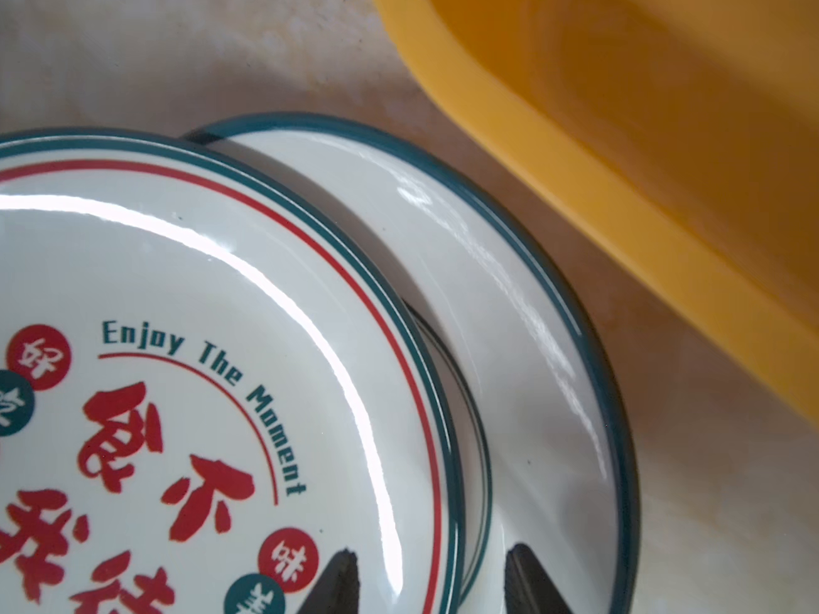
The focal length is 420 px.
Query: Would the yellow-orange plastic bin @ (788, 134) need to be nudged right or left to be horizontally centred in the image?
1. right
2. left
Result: 2
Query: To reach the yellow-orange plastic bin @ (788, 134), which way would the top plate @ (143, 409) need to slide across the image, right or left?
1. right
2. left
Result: 1
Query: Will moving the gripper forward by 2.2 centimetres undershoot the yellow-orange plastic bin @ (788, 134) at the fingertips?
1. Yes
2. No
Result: 1
